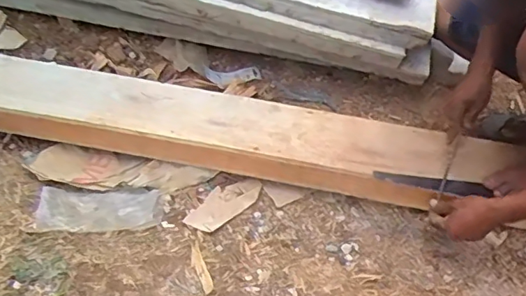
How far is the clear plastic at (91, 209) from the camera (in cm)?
102.0
